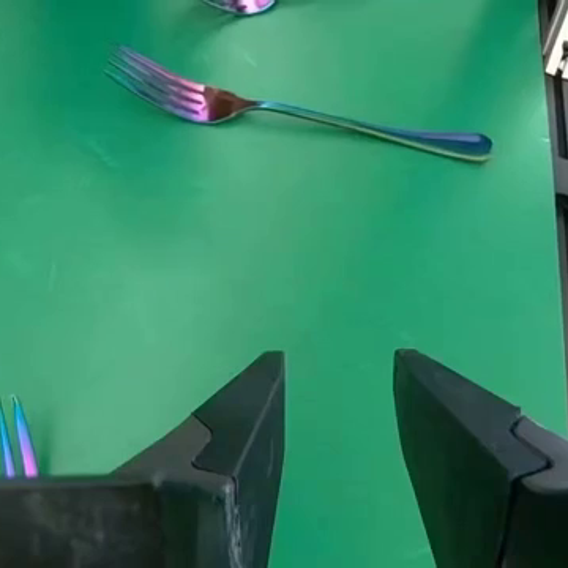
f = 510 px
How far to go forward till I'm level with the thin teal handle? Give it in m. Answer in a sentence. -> The thin teal handle lies ahead of the gripper tips, along the gripper axis, by 0.198 m.
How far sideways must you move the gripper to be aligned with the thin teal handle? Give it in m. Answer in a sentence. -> The horizontal offset in the image from the tool tip to the thin teal handle is 0.079 m to the right.
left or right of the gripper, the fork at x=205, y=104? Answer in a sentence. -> To center on the fork at x=205, y=104, the arm must translate left.
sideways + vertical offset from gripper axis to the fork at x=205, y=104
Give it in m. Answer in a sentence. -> The in-plane displacement from the gripper axis to the fork at x=205, y=104 amounts to 0.057 m to the left and 0.055 m up.
